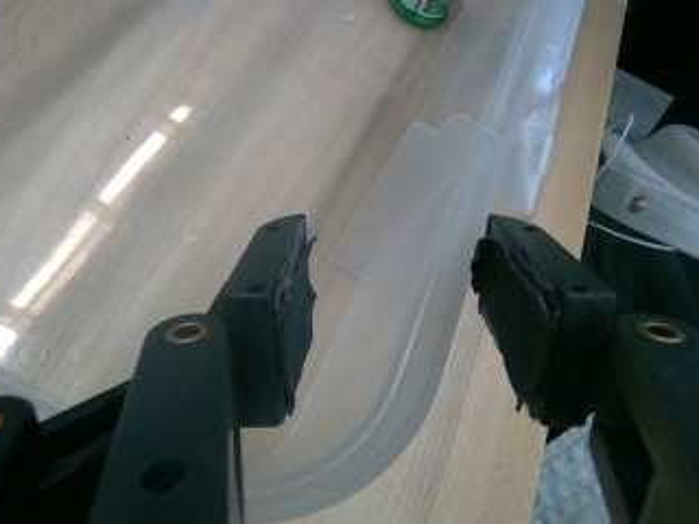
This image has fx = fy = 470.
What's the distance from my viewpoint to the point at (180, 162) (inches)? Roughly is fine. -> approximately 8 in
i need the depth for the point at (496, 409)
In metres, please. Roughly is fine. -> approximately 0.20 m
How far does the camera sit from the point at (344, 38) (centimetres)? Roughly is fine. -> approximately 26 cm
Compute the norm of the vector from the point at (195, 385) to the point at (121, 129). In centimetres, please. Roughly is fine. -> approximately 17 cm
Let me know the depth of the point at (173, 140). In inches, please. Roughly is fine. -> approximately 8 in
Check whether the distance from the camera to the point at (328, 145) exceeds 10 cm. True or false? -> true
